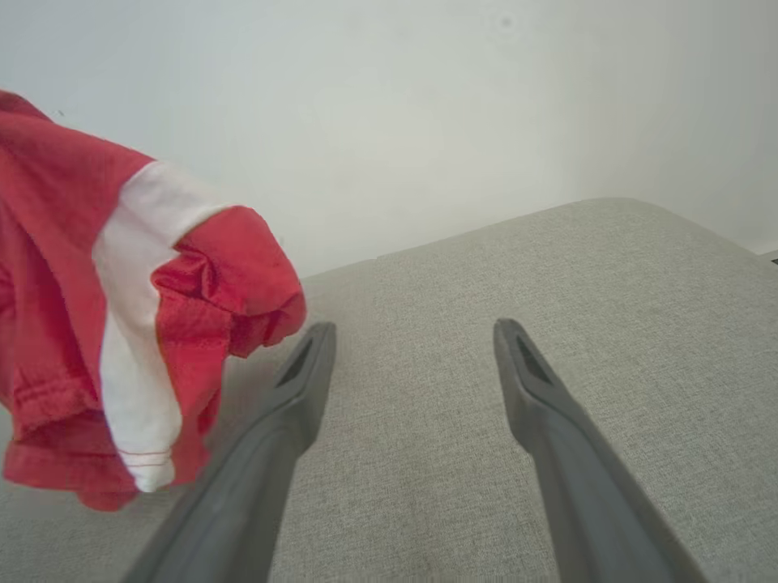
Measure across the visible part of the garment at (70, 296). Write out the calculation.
Physical span: about 14.3 cm
Edges: (12, 422), (139, 152)
Apparent span = sqrt((139 - 12)^2 + (422 - 152)^2) = 298 px
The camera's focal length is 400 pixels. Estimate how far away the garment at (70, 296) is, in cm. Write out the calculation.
Depth = focal length * physical span / apparent span = 400 * 14.3 / 298 = 19.2 cm
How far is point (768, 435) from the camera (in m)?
0.198
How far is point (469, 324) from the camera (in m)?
0.311
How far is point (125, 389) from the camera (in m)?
0.172
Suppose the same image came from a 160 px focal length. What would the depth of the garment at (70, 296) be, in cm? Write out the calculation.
Depth = focal length * physical span / apparent span = 160 * 14.3 / 298 = 7.7 cm
